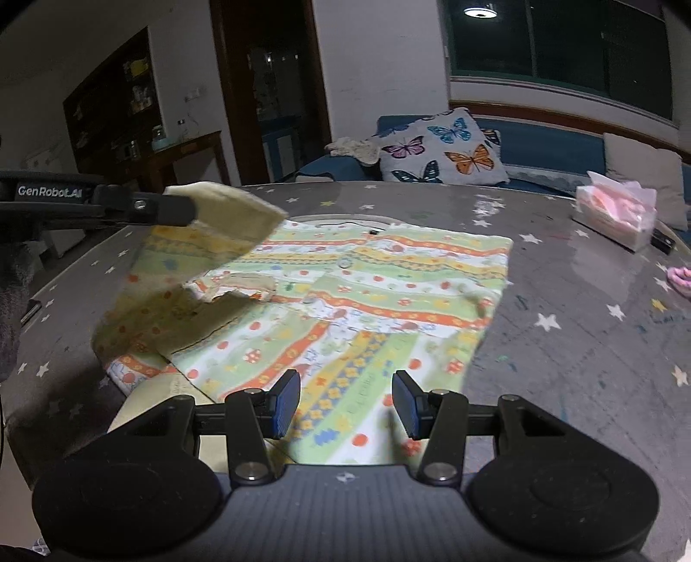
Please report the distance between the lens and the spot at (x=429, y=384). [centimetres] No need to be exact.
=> 19 centimetres, roughly.
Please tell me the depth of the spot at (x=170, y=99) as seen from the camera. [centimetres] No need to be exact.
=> Looks like 214 centimetres.
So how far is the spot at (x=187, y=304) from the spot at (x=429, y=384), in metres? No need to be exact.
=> It's about 0.25 metres.
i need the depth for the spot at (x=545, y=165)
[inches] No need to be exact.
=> That's 56 inches.
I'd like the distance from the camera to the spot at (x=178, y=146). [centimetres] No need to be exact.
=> It's 188 centimetres away.
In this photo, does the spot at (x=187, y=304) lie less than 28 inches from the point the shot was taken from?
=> yes
